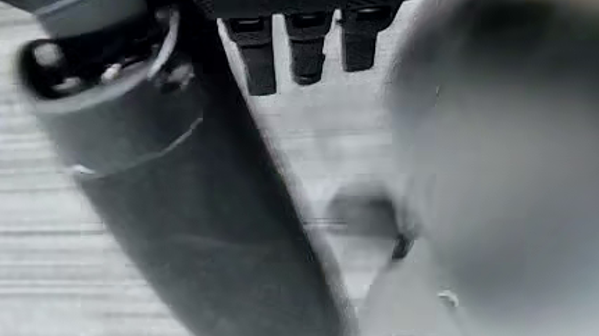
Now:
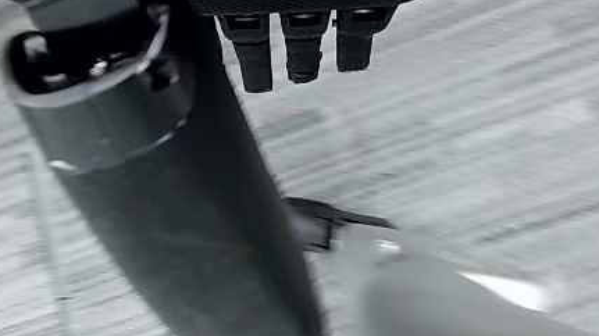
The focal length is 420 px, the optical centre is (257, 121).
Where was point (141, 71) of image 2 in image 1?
moved
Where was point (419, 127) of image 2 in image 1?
[299, 117]
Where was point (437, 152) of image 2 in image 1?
[307, 143]
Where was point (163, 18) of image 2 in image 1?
on the gripper
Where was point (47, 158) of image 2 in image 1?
on the gripper
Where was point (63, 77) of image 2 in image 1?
on the gripper
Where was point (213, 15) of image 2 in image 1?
on the gripper
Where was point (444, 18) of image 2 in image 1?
hidden
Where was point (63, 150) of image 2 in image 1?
on the gripper
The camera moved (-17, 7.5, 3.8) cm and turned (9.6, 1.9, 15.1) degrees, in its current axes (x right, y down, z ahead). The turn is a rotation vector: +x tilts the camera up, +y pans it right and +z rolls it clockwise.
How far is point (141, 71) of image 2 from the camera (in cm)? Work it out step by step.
Match in image 1: it moved, so can't triangulate
Depth ≈ 6.0 cm
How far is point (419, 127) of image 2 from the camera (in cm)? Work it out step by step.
Match in image 1: (299, 117)
Lens distortion: small
Corrected for the turn = (299, 117) rotated by (-9.6, -1.9, -15.1) degrees = (292, 178)
Parallax in x = 292 − 419 = -127 px
Pixels from centre = 292 − 257 = 35 px
Depth = (focal length × move right − pixels from centre × move ahead) ÷ parallax = (420 × (-17) − 35 × 3.8) ÷ (-127) = (-7140 − 133) ÷ (-127) = -7273 ÷ (-127) = 57.3 cm
